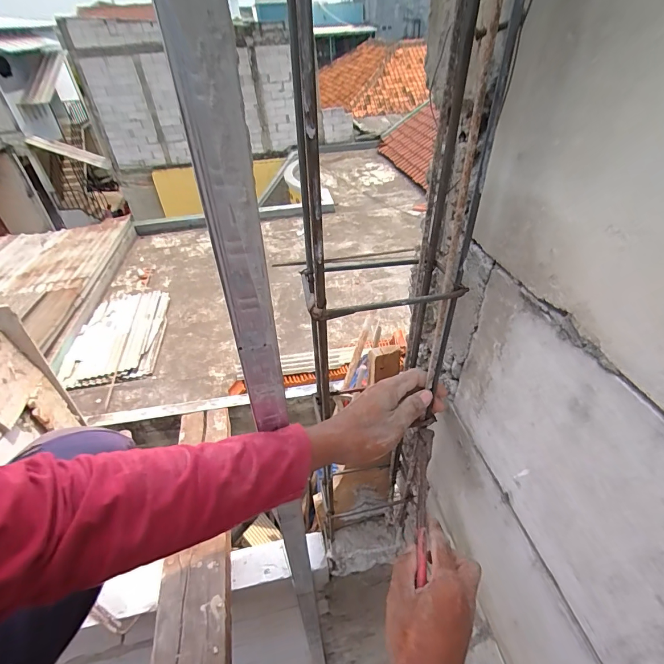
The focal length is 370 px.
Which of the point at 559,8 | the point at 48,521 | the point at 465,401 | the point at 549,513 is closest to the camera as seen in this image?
the point at 559,8

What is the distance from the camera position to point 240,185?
0.235m

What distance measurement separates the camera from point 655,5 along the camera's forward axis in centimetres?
17.2

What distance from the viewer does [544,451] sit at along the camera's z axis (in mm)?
295

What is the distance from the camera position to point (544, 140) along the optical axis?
24.4 centimetres

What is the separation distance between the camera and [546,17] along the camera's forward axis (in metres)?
0.228

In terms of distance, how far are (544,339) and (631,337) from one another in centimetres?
7.1

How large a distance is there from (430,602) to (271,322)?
0.953 feet

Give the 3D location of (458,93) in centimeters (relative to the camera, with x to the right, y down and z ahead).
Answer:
(10.3, -19.3, 29.9)

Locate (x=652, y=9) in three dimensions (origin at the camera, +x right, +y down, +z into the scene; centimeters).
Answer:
(15.1, -15.1, 17.3)

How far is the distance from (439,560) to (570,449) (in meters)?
0.191

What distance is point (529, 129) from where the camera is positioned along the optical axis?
10.07 inches

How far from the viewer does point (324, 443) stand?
0.384 metres

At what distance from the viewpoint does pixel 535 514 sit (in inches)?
12.71

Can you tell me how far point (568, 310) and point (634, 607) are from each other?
0.191 metres

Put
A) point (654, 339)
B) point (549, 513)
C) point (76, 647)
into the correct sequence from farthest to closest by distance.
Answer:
point (76, 647) > point (549, 513) > point (654, 339)

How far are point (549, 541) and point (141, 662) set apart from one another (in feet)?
3.945

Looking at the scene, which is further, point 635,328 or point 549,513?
point 549,513

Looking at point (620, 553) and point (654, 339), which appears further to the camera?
point (620, 553)

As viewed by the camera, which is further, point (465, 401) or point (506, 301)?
point (465, 401)

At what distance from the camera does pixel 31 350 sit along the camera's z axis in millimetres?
1447

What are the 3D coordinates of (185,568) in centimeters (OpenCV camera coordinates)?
(-27.9, 45.1, 70.7)
